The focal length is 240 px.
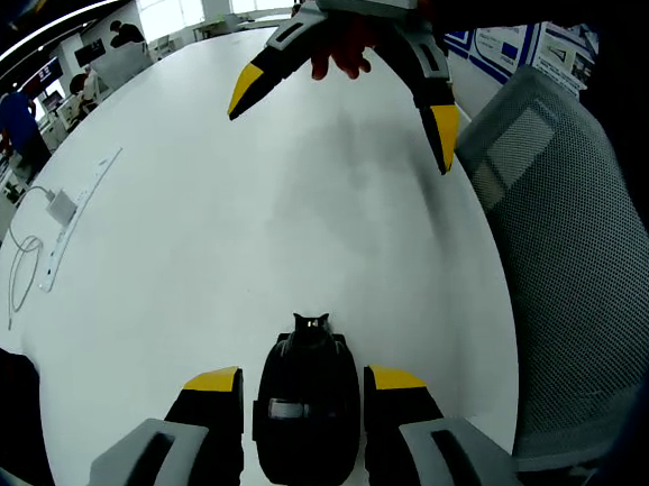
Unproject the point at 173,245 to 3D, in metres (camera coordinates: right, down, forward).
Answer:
(-0.150, 0.001, 0.204)

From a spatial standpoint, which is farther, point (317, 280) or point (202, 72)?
point (202, 72)

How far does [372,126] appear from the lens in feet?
1.041

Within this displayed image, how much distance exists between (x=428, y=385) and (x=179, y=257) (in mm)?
246

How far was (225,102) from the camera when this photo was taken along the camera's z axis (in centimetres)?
36.4

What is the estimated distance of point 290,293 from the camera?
0.607 feet

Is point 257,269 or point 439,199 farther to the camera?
point 439,199

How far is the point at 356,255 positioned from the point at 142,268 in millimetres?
213

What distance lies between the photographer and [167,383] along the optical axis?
13.8 cm

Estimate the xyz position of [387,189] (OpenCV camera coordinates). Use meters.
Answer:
(0.069, -0.059, 0.249)

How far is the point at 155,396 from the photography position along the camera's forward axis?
129 millimetres

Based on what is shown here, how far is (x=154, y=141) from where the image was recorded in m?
0.307

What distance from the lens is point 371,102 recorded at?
0.365 meters

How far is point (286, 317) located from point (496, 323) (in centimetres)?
19.5

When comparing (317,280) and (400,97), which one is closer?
(317,280)

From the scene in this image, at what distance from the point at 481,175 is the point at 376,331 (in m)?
0.272

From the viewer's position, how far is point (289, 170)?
259 millimetres

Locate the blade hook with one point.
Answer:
(311, 323)
